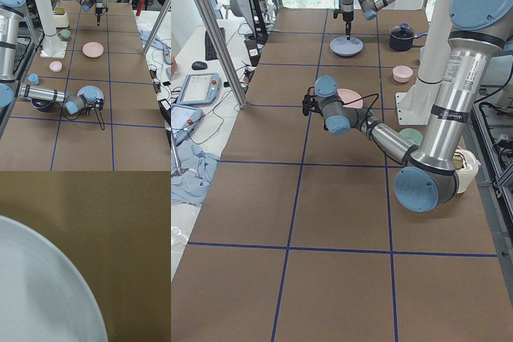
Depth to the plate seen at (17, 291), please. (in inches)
about 6.6 inches

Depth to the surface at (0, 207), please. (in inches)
about 6.8 inches

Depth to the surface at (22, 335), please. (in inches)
about 6.7 inches

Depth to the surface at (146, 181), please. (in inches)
about 6.2 inches

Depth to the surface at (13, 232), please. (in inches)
about 6.0 inches

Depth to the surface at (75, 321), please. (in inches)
about 6.2 inches

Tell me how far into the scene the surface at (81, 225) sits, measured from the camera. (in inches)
about 6.5 inches

